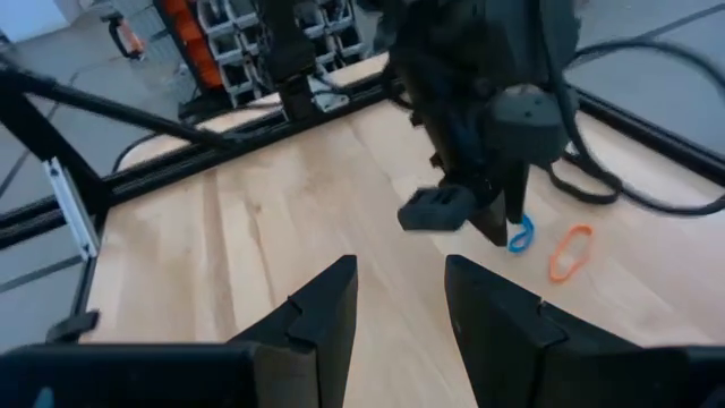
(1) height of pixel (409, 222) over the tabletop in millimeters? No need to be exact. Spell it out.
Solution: one hundred twenty millimetres
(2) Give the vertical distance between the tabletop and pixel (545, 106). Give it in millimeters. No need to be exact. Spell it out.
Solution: one hundred sixty-nine millimetres
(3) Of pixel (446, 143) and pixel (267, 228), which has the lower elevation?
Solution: pixel (267, 228)
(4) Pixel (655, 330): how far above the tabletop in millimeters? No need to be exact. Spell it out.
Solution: zero millimetres
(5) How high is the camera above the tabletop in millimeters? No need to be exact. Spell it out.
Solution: three hundred thirty-three millimetres
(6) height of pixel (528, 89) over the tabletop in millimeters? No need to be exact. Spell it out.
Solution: one hundred seventy-five millimetres
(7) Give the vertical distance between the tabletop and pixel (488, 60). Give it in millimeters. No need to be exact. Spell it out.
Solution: two hundred seven millimetres
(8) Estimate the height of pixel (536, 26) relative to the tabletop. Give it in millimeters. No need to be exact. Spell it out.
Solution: two hundred twenty-one millimetres
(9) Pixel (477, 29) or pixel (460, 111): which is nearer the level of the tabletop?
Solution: pixel (460, 111)
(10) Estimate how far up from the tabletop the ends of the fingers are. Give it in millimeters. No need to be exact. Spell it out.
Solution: two hundred forty-two millimetres
